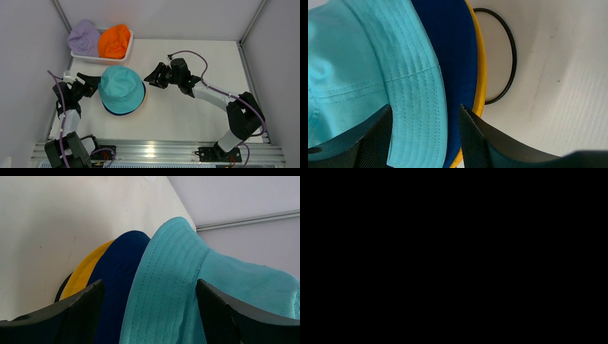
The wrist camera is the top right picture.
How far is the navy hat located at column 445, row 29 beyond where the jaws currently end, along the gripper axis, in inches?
That'd be 3.2 inches.
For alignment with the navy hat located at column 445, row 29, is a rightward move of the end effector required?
yes
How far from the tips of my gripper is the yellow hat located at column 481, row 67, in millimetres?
Something like 66 millimetres.
